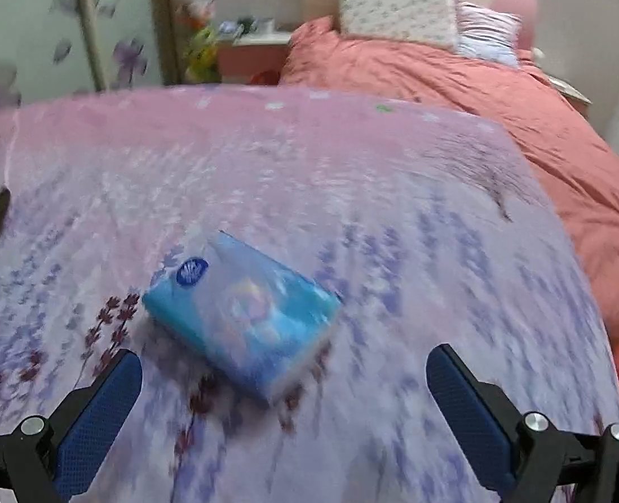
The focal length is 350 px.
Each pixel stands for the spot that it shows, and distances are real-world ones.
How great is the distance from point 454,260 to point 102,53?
1.752 m

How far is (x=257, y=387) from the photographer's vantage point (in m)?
0.123

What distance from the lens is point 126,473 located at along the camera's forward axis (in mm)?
107

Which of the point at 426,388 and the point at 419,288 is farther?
the point at 419,288

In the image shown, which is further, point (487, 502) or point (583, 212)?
point (583, 212)

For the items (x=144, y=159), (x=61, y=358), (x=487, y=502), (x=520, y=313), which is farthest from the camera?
(x=144, y=159)

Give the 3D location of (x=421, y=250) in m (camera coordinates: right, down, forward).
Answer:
(0.068, -0.001, 0.202)

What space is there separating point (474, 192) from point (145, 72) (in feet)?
6.841

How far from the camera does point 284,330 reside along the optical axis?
0.449 ft

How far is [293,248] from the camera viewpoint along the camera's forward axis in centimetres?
19.9

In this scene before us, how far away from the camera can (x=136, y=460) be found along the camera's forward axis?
4.42 inches

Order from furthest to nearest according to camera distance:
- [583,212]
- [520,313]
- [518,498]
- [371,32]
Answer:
[371,32], [583,212], [520,313], [518,498]

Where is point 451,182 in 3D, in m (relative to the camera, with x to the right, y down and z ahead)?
(0.112, -0.054, 0.254)

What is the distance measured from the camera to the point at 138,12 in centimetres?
144.6

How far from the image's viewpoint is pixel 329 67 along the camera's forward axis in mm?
1217

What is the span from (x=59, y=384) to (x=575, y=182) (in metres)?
1.150

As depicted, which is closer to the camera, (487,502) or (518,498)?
(518,498)

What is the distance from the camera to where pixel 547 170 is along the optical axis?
81.9 centimetres

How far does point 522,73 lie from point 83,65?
2270mm

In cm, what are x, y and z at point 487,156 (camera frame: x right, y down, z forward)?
(17.0, -8.9, 29.1)

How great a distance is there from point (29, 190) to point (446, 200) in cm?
35.4

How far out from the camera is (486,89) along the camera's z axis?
1258 millimetres

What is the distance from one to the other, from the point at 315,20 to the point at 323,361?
2.040 metres
